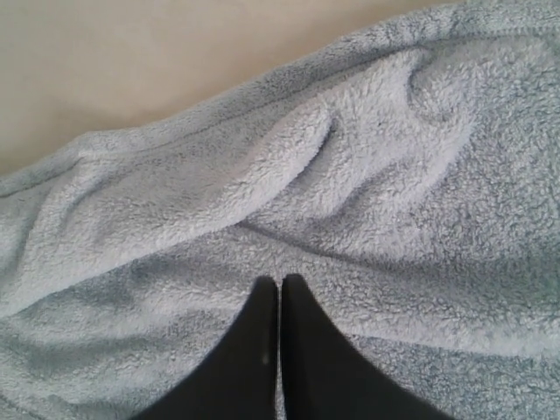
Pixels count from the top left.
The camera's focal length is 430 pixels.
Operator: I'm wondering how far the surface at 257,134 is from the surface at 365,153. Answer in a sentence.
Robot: My estimate is 64 mm.
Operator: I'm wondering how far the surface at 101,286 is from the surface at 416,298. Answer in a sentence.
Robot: My estimate is 196 mm.
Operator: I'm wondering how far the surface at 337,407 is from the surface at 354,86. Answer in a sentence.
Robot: My estimate is 188 mm.
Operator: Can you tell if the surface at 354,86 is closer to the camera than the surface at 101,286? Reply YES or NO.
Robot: YES
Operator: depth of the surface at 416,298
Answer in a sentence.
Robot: It's roughly 210 mm from the lens.
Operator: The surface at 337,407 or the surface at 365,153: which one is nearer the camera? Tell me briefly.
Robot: The surface at 337,407, it seems.
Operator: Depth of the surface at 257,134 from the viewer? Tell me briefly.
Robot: Roughly 248 mm.
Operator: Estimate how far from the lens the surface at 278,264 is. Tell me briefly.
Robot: Close to 236 mm.
